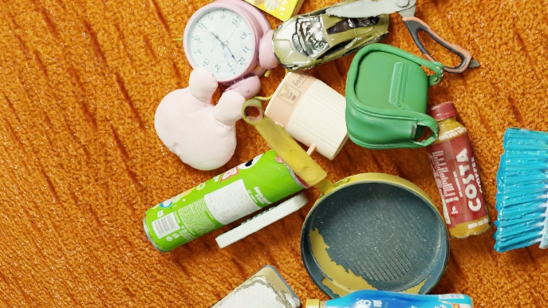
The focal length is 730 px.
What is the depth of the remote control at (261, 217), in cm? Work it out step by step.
Edges: (217, 243), (306, 197)
Actual size across the view: about 14.0 cm
Size in the image = sqrt((306 - 217)^2 + (243 - 197)^2) = 100 px
Depth = focal length * actual size / size in the image = 730 * 14.0 / 100 = 102.2 cm
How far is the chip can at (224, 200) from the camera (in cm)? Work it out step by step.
Edges: (145, 235), (291, 169)
Actual size across the view: about 22.2 cm
Size in the image = sqrt((291 - 145)^2 + (235 - 169)^2) = 160 px
Depth = focal length * actual size / size in the image = 730 * 22.2 / 160 = 101.3 cm
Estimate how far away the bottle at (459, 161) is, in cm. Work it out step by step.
Edges: (438, 104), (472, 235)
Actual size across the view: about 17.6 cm
Size in the image = sqrt((472 - 438)^2 + (235 - 104)^2) = 135 px
Depth = focal length * actual size / size in the image = 730 * 17.6 / 135 = 95.2 cm
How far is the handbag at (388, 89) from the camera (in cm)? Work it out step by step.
Edges: (391, 45), (391, 149)
Actual size across the view: about 12.8 cm
Size in the image = 149 - 45 = 104 px
Depth = focal length * actual size / size in the image = 730 * 12.8 / 104 = 89.8 cm
